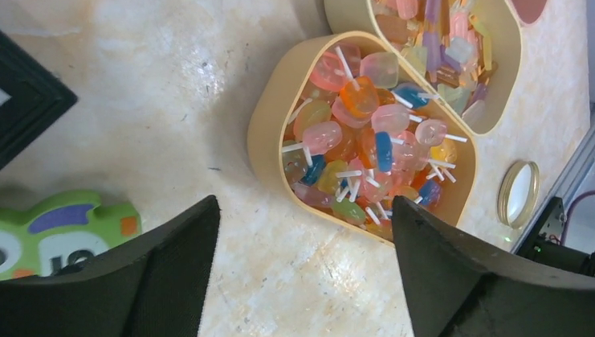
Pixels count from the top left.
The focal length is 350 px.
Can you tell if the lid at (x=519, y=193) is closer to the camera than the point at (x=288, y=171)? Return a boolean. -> False
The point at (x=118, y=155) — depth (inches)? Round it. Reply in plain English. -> Looking through the camera, the point at (x=118, y=155) is about 7 in away.
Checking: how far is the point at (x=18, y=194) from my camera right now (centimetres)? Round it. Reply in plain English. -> From the lens, the point at (x=18, y=194) is about 15 cm away.
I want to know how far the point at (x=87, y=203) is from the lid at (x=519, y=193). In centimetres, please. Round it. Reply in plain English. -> The point at (x=87, y=203) and the lid at (x=519, y=193) sit about 46 cm from each other.
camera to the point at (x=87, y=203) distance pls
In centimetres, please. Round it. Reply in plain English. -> The point at (x=87, y=203) is at a depth of 15 cm.
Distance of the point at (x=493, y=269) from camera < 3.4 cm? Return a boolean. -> False
